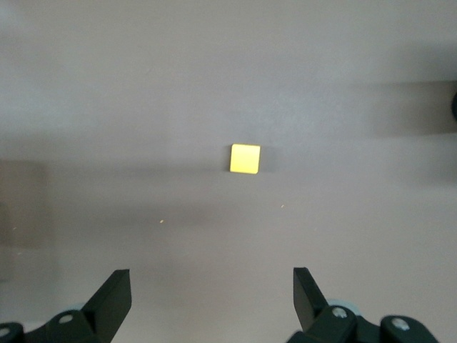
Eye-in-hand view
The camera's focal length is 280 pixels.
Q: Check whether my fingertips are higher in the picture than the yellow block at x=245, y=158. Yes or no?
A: No.
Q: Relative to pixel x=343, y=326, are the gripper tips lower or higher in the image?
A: The gripper tips are higher in the image.
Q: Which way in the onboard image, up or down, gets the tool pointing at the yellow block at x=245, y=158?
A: Move the hand up.
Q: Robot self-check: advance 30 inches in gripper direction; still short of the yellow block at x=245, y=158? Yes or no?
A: no
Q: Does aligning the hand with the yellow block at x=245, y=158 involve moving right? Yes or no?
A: yes
